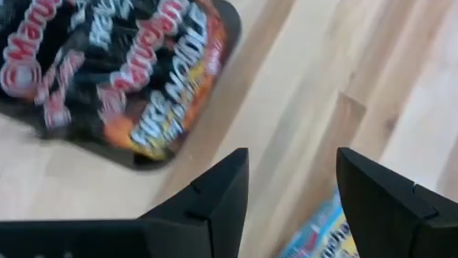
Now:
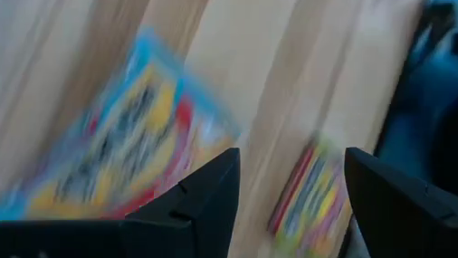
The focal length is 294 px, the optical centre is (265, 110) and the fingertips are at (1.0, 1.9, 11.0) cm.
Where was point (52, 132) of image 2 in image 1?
[284, 235]
